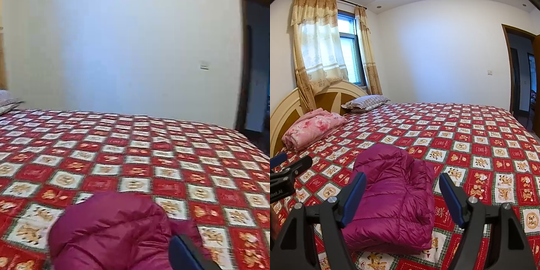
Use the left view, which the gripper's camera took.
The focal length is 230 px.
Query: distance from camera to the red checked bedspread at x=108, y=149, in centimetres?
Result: approx. 89.6 cm
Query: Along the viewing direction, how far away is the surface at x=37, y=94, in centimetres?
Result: approx. 234.4 cm
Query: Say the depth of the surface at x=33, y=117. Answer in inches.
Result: approx. 53.2 in
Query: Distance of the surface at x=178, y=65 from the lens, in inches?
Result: approx. 93.0 in
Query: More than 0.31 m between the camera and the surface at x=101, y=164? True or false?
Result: true
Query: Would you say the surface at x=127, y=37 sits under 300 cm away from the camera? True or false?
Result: true
